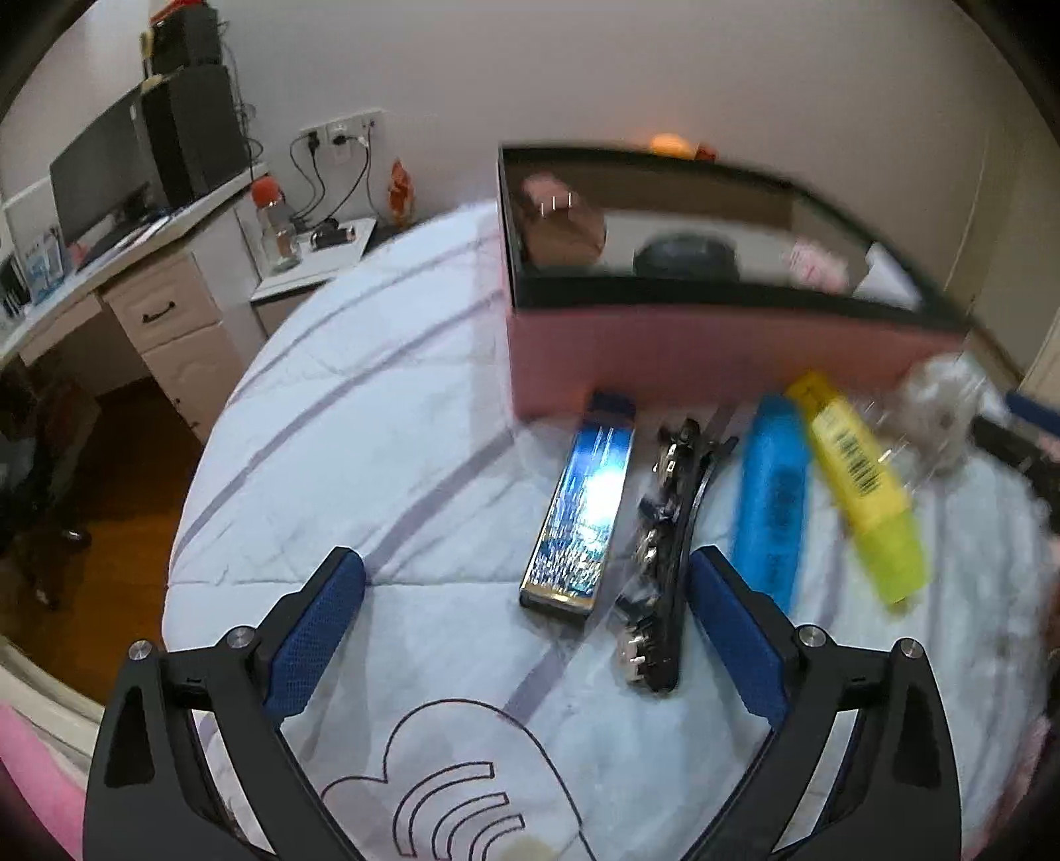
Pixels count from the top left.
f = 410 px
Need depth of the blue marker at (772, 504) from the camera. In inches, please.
I'd say 4.2 inches.
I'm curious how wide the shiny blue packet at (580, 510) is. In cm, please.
Maybe 1.9 centimeters.
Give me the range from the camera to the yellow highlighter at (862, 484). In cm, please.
It's about 10.7 centimeters away.
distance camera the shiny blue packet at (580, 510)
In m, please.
About 0.111 meters from the camera.
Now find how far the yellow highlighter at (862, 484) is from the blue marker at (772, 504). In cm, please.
4.6 centimeters or so.
